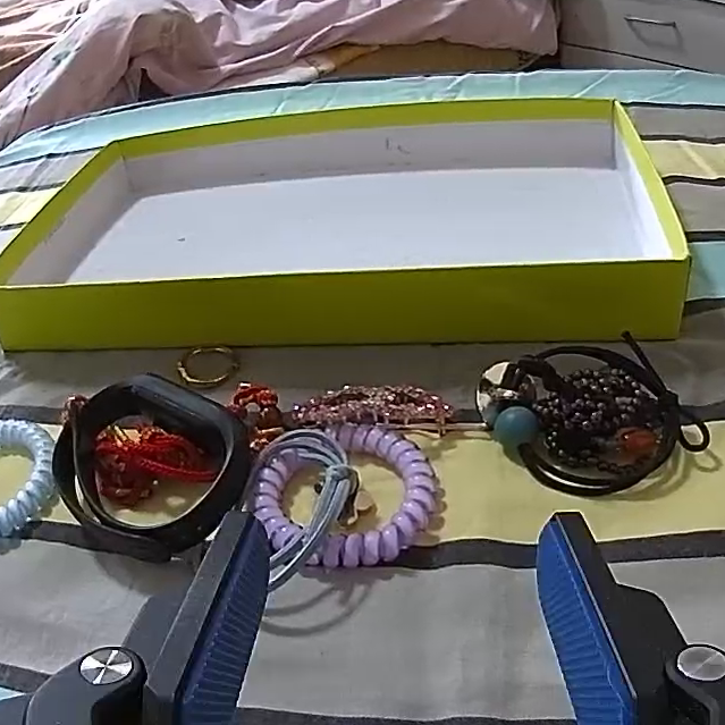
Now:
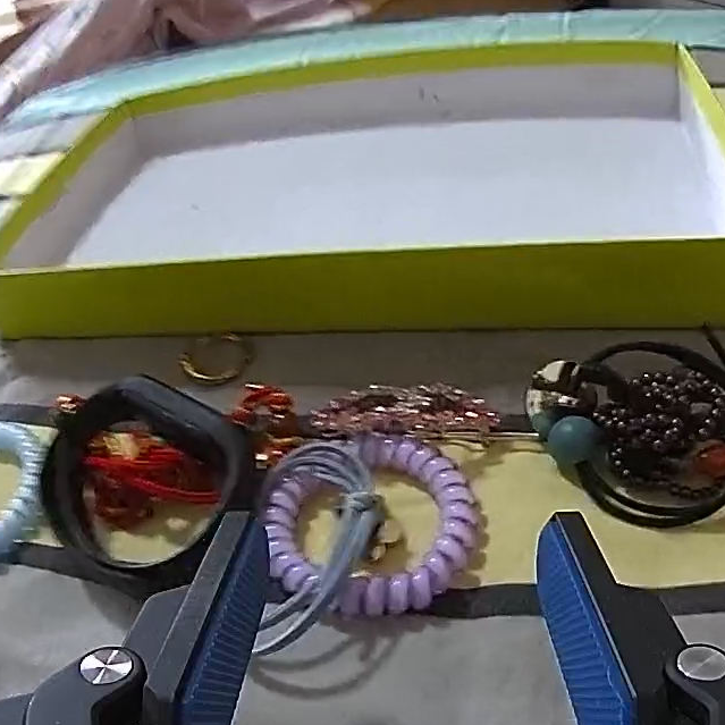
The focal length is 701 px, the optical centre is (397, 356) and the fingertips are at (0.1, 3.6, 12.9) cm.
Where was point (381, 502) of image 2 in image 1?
[355, 476]
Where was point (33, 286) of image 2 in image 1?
[39, 300]
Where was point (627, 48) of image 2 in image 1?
[571, 105]
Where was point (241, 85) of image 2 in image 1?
[223, 133]
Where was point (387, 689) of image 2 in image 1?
[364, 627]
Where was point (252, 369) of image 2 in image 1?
[239, 374]
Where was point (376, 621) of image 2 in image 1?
[352, 571]
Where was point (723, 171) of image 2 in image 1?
[649, 210]
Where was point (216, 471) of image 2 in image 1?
[213, 455]
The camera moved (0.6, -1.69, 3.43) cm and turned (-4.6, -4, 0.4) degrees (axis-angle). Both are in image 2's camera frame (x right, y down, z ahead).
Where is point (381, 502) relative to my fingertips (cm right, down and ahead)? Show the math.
Same point in image 1: (355, 476)
Lens distortion: small
Without the rotation = (355, 476) rotated by (4.6, 4, -0.4) degrees = (405, 419)
Disparity in y = 419 - 502 = -83 px
Pixels from centre = 419 - 356 = 63 px
Depth = (focal length · move down - pixels from centre · move ahead) / disparity = (701 · (-1.69) - 63 · 3.43) / (-83) = (-1184.69 - 216.09) / (-83) = -1400.78 / (-83) = 16.9 cm
Right of the camera = (x - centre x) · depth / focal length = (381 - 397) · 16.9 / 701 = -0.4 cm
Down from the camera = (y - centre y) · depth / focal length = (502 - 356) · 16.9 / 701 = 3.5 cm
Offset = (right, down, depth) - fingertips = (-0.4, 3.5, 16.9) - (0.1, 3.6, 12.9) = (-0.5, -0.1, 4.0) cm
If I closed now, would that point be between the fingertips? no
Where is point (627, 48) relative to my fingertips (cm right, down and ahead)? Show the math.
Same point in image 1: (571, 105)
Lens distortion: too large to triangulate
Depth ≈ 27.7 cm
Right of the camera ≈ 10.2 cm
Down from the camera ≈ -13.7 cm
Offset = (right, down, depth) - fingertips = (10.2, -13.7, 27.7) - (0.1, 3.6, 12.9) = (10.1, -17.3, 14.8) cm
If I closed now, would that point be between the fingertips? no
